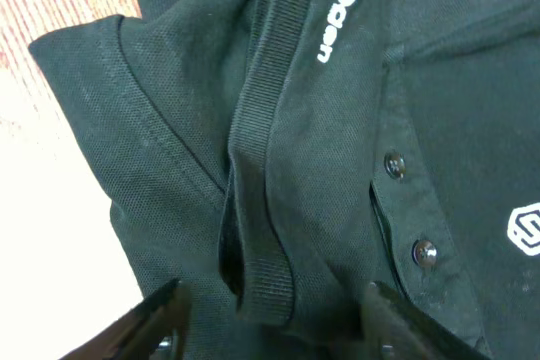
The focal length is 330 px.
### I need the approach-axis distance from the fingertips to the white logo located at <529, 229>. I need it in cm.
5.0 centimetres more.

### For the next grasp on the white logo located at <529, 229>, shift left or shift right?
Confirmed: right.

